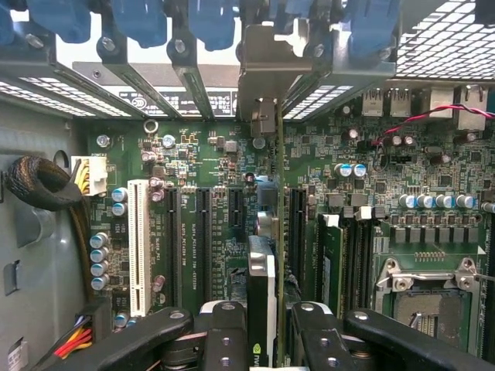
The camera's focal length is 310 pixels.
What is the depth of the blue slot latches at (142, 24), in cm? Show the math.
Real size: about 1.3 cm
Endpoints: (116, 24), (166, 24)
Apparent size = 166 - 116 = 50 px
Depth = focal length * real size / apparent size = 310 * 1.3 / 50 = 8.1 cm
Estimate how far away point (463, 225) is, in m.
0.210
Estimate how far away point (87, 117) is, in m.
0.184
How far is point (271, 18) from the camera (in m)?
0.086
